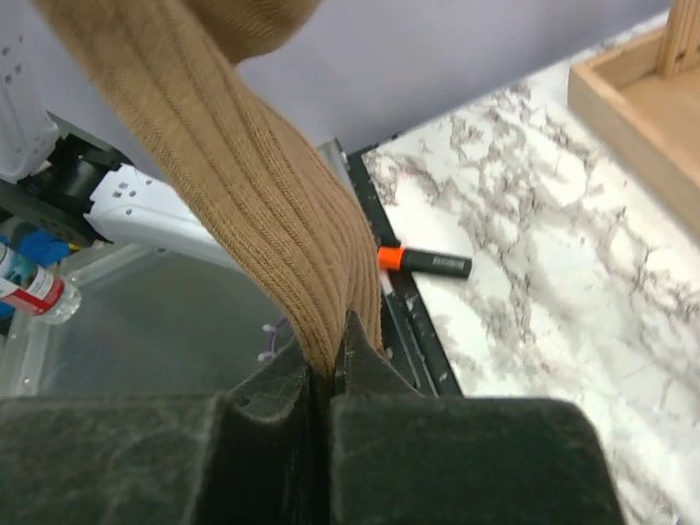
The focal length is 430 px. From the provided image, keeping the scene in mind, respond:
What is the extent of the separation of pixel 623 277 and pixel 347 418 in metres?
0.435

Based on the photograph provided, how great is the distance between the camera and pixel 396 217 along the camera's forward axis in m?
0.522

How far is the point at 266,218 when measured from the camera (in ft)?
0.297

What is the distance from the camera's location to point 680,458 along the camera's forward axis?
0.308 metres

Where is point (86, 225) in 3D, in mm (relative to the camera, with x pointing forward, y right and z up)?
(391, -246, 37)

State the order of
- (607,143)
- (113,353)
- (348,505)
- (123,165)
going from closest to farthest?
(348,505) < (123,165) < (607,143) < (113,353)

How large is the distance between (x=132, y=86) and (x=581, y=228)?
44.7 cm

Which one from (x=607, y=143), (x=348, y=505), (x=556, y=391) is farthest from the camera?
(x=607, y=143)

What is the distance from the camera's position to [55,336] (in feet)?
2.061

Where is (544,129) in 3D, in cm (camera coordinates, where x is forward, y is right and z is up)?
(51.3, 23.0, 16.4)

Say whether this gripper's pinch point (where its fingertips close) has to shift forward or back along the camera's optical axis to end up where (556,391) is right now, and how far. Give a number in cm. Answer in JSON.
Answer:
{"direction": "forward", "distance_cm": 21.1}

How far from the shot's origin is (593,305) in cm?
38.6

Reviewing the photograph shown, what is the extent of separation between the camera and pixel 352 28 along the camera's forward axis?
1.698 feet

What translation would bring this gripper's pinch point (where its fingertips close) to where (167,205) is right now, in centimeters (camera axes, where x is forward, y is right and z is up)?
(22.6, -15.7, 7.3)

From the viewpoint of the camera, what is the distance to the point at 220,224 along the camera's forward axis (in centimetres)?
8.4

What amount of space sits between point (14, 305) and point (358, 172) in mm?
507

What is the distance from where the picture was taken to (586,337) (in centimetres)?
37.3

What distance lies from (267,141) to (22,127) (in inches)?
13.32

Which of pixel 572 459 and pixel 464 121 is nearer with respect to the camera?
pixel 572 459

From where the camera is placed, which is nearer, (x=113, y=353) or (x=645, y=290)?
(x=645, y=290)

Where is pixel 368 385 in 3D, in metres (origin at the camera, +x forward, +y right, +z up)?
(0.082, 0.003, -0.023)

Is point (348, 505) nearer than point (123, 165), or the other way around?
point (348, 505)

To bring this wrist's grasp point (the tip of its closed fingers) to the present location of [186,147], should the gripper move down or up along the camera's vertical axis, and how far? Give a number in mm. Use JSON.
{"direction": "up", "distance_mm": 41}

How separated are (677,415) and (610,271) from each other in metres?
0.131

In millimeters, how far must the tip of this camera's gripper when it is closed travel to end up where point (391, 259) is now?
326

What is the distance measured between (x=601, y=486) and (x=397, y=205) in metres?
0.512

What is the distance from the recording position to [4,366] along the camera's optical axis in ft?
2.044
